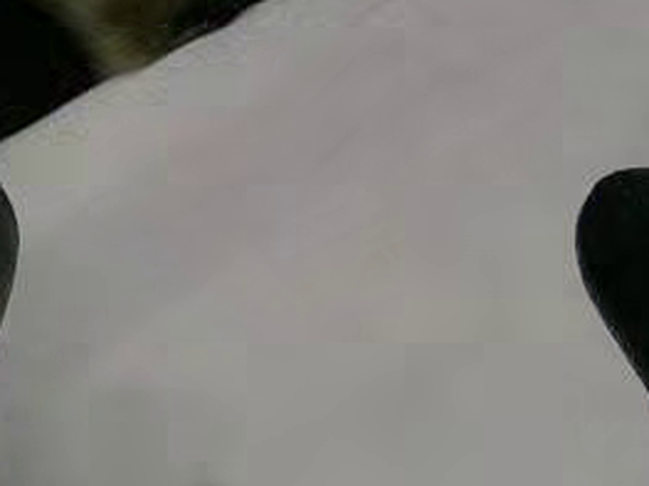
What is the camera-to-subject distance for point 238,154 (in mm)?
410

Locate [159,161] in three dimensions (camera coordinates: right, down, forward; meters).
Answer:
(-0.069, -0.034, 0.415)

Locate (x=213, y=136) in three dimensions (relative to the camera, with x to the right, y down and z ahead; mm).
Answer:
(-47, -45, 419)

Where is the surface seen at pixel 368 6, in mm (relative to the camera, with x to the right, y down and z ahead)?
(20, -109, 455)

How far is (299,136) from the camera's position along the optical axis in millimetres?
411

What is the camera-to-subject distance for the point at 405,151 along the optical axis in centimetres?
39.6

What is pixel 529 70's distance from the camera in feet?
1.360

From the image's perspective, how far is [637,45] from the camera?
0.415 m

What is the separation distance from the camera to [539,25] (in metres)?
0.429

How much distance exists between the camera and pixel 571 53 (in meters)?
0.418

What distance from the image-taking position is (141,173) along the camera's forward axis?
1.355ft

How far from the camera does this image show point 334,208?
0.384 m
